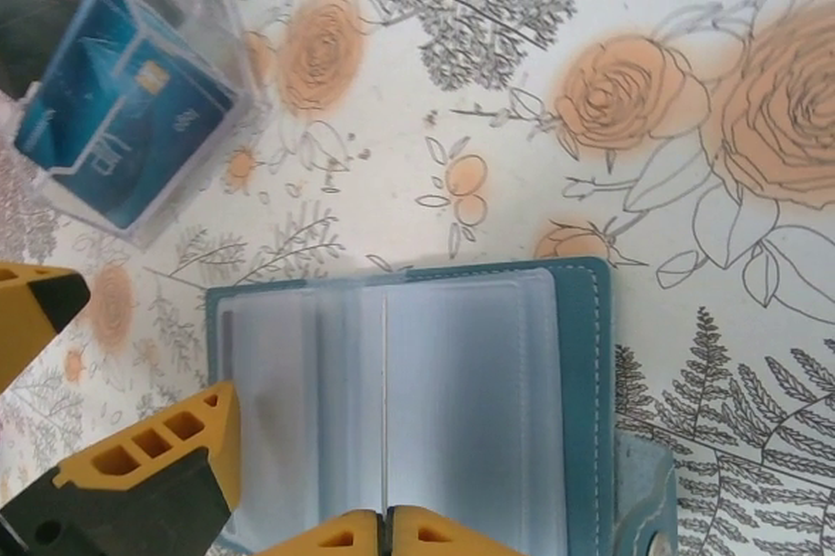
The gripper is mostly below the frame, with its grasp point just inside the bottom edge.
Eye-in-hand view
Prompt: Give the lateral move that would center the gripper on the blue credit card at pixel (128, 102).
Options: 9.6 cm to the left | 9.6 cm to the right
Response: 9.6 cm to the left

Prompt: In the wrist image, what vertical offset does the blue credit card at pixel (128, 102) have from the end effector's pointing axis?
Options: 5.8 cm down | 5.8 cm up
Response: 5.8 cm up

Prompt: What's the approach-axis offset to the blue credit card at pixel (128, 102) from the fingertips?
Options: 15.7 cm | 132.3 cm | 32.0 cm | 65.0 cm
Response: 15.7 cm

